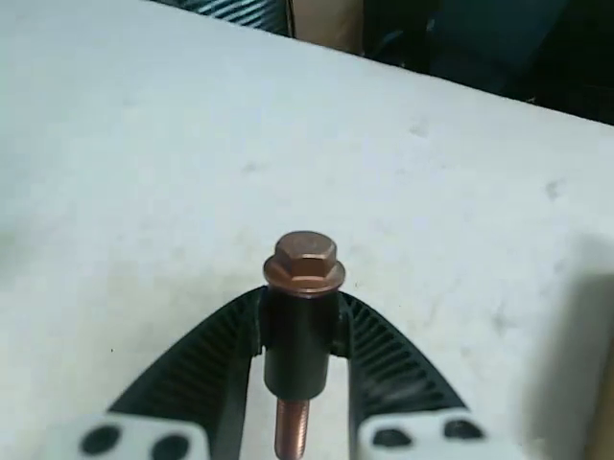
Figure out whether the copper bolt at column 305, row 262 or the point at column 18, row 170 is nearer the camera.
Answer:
The copper bolt at column 305, row 262
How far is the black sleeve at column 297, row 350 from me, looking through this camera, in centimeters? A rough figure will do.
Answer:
12 centimeters
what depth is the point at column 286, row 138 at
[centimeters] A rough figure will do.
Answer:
34 centimeters
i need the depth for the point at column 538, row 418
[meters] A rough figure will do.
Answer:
0.20 meters
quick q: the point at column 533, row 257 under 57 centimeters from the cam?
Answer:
Yes
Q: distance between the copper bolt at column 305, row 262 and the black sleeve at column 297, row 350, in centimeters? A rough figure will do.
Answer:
3 centimeters
